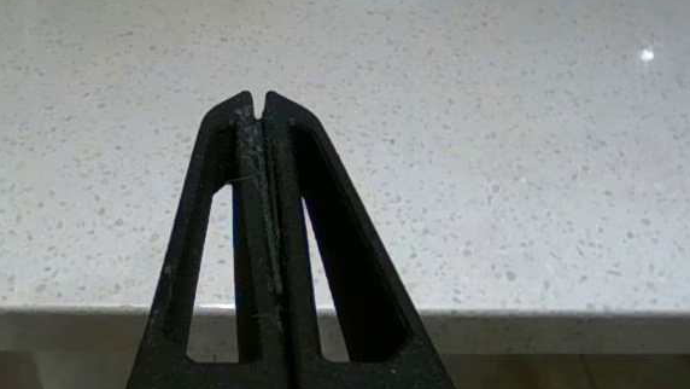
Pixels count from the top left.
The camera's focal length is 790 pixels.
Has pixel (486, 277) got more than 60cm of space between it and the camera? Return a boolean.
False
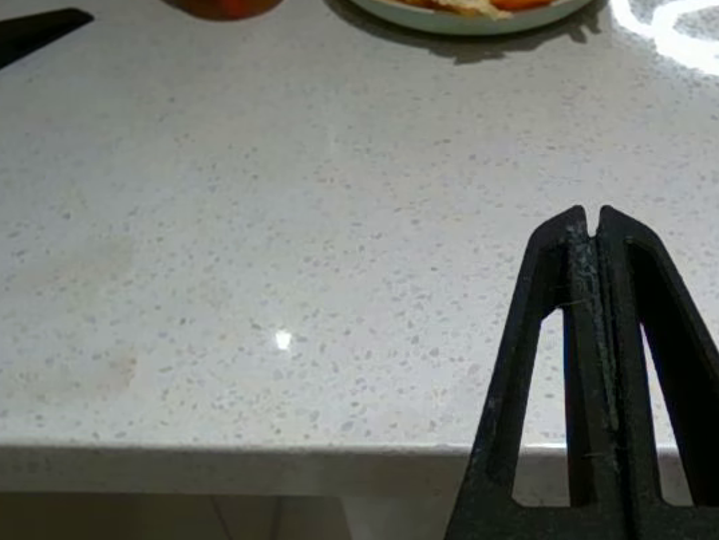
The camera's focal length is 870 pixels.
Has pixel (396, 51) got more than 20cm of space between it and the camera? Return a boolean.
True
